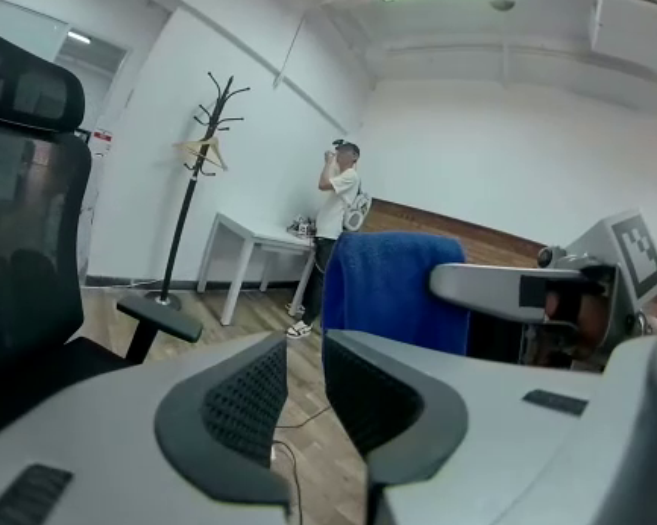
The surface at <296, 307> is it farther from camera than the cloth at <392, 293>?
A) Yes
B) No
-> A) Yes
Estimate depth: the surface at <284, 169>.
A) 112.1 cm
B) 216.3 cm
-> B) 216.3 cm
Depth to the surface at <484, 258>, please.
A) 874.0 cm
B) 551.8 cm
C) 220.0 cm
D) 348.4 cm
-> C) 220.0 cm
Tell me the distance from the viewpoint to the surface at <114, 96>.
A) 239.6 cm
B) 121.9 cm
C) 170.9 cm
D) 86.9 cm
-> C) 170.9 cm
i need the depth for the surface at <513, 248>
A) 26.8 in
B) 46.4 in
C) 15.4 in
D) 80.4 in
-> D) 80.4 in
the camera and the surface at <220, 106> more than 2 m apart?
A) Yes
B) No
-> B) No
